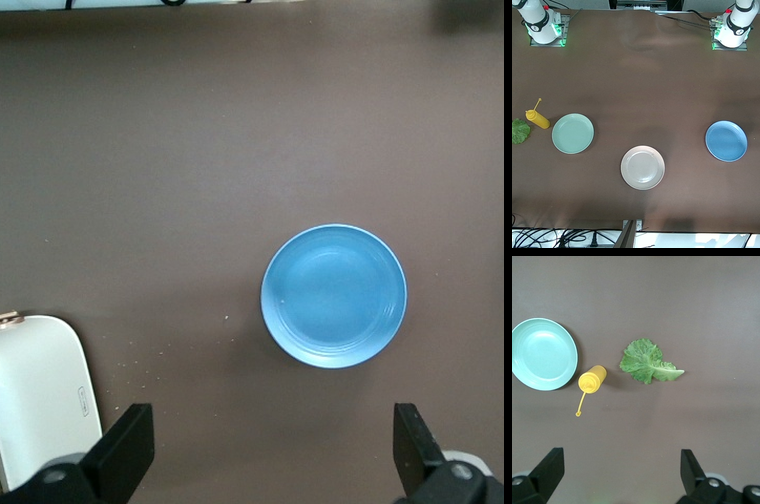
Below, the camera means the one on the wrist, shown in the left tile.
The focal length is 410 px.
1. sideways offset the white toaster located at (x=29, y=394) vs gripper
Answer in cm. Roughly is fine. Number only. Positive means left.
27
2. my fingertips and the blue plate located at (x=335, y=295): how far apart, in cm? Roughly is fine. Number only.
41
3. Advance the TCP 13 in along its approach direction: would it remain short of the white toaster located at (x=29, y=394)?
No.
